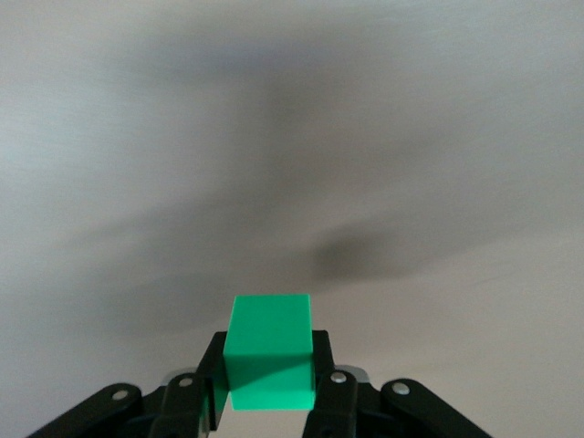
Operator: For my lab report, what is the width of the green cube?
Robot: about 34 mm
